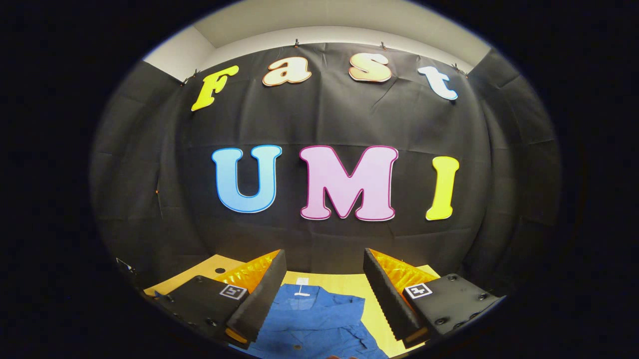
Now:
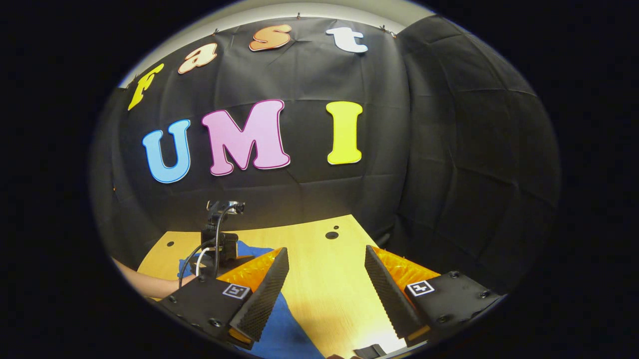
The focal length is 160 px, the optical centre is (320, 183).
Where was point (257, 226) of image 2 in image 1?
[335, 273]
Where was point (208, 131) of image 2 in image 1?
[307, 168]
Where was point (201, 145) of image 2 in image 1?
[292, 179]
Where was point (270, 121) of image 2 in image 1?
[383, 171]
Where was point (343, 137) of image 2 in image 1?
[442, 193]
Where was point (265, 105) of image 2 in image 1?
[378, 151]
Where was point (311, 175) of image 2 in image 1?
[407, 230]
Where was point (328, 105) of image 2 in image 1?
[434, 160]
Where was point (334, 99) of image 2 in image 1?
[438, 154]
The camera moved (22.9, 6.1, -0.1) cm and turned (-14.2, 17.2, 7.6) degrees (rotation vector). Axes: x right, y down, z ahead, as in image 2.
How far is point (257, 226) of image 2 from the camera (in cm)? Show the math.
Match in image 1: (335, 273)
Lens distortion: too large to triangulate
Depth ≈ 72.0 cm
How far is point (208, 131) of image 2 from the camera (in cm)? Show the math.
Match in image 1: (307, 168)
Lens distortion: too large to triangulate
Depth ≈ 50.6 cm
